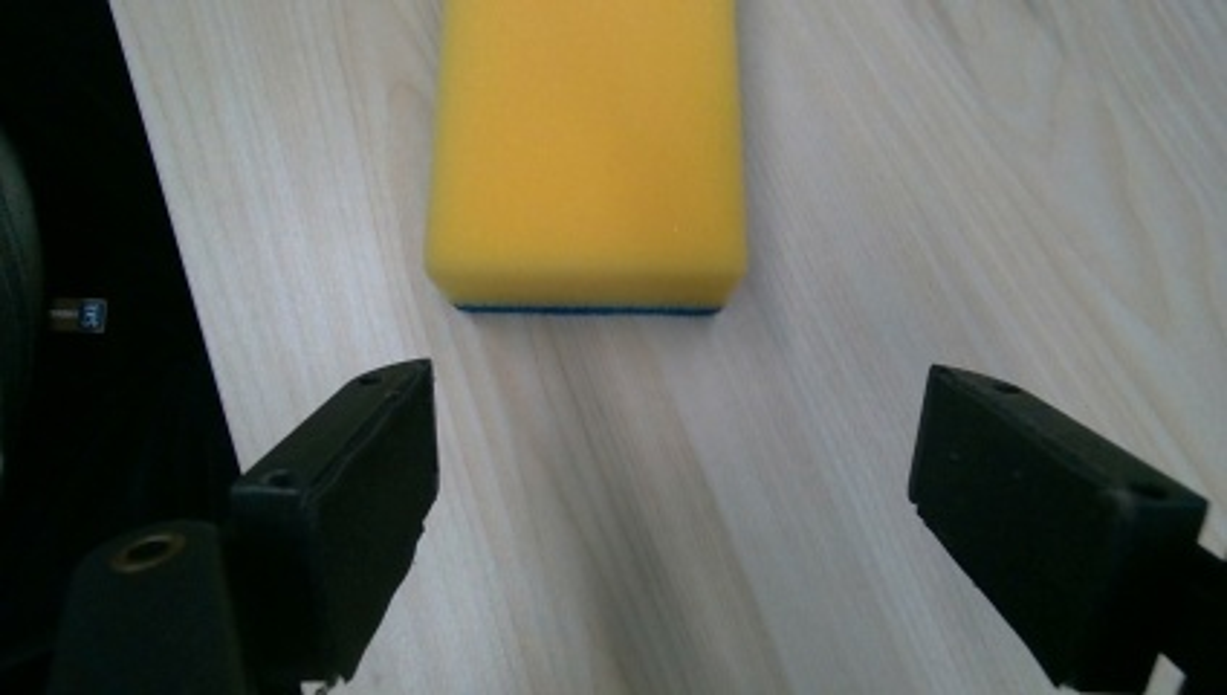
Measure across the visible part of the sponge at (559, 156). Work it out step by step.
Real span ≈ 6.8 cm
Edge pixels: (435, 156), (742, 156)
Apparent span = 742 - 435 = 307 px
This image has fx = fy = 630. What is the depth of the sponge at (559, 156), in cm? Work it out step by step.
Distance = focal length * real span / apparent span = 630 * 6.8 / 307 = 14.0 cm
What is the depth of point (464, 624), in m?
0.150
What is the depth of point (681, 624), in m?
0.151
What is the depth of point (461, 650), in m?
0.149
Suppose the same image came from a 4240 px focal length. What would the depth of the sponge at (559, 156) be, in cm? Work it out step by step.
Distance = focal length * real span / apparent span = 4240 * 6.8 / 307 = 93.9 cm
